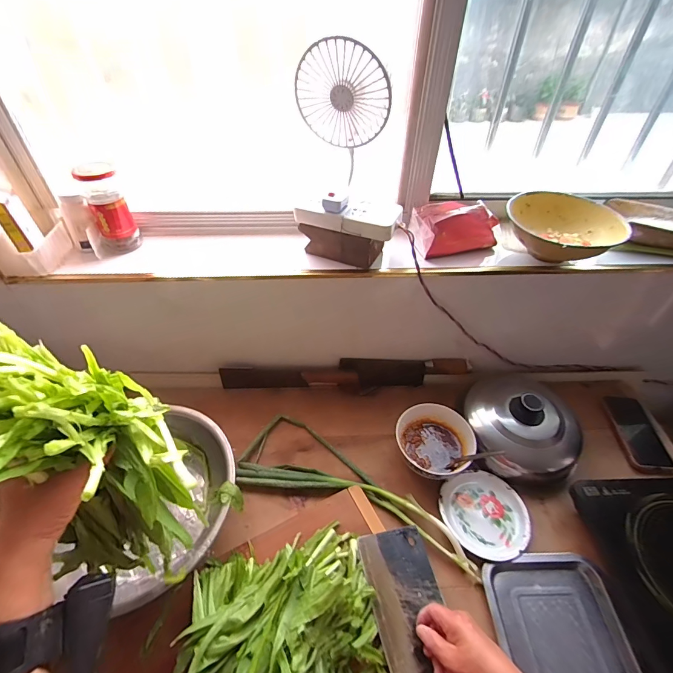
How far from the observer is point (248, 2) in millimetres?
647

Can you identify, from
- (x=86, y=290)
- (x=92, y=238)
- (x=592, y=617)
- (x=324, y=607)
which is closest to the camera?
(x=324, y=607)

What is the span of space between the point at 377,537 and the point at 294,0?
895 mm

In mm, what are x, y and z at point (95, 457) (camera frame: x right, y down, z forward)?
(-175, 88, 267)

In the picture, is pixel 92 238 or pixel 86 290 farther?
pixel 86 290

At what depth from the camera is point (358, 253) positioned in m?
0.625

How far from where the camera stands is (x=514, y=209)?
695 mm

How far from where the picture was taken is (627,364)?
4.576ft

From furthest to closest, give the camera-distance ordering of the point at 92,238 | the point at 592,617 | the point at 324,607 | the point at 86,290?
the point at 86,290
the point at 92,238
the point at 592,617
the point at 324,607

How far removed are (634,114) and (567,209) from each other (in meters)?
0.411

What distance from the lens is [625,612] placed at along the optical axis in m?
0.522

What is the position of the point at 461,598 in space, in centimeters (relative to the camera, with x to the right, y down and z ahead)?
(19.0, 39.9, 55.7)

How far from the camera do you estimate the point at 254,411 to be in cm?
76.6

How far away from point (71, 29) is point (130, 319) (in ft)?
1.742

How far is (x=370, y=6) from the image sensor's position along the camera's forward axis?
58.2 centimetres

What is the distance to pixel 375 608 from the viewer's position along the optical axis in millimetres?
500

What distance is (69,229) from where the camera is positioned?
64.9 cm

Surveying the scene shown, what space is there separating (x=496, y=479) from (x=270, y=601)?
434 millimetres

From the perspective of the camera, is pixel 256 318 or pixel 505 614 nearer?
pixel 505 614

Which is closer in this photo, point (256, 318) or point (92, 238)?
point (92, 238)

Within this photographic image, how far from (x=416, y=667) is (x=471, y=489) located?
0.281 metres

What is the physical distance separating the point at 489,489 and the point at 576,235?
1.601ft

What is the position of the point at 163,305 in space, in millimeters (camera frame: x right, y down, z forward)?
(-387, -70, 819)
